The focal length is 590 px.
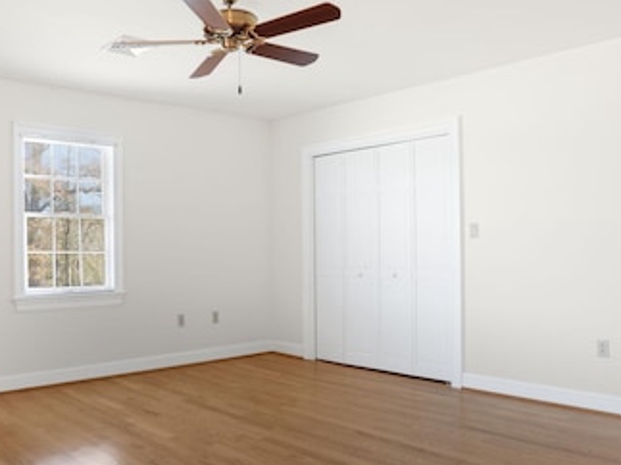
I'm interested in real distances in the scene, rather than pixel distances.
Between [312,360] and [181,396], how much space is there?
199 cm

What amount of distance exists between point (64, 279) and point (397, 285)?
9.93ft

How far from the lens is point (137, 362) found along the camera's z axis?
5.38 metres

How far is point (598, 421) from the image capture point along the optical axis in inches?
166

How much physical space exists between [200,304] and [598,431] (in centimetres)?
354

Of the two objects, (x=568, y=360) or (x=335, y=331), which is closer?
(x=568, y=360)

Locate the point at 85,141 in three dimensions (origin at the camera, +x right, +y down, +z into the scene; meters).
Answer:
(-2.04, -0.83, 5.14)

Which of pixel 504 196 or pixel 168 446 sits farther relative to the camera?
pixel 504 196

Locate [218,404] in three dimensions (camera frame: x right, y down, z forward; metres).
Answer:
(-0.70, 1.28, 4.30)

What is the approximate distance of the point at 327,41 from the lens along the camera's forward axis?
417 centimetres

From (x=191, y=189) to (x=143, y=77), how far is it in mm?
1436

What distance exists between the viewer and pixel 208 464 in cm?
307

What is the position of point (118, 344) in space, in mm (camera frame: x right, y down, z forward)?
(-1793, 1048, 5263)

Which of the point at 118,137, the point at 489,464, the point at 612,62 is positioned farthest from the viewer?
the point at 118,137

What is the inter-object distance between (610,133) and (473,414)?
2155mm

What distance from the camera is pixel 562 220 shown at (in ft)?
15.4

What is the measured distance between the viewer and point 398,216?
18.4 feet

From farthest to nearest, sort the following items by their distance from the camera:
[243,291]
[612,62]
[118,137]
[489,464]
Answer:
[243,291]
[118,137]
[612,62]
[489,464]

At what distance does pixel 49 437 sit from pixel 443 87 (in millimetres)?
4137

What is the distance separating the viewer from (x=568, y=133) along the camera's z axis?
15.3 ft

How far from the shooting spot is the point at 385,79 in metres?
5.23

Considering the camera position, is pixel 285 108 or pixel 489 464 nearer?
pixel 489 464

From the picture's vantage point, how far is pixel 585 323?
4.58 meters
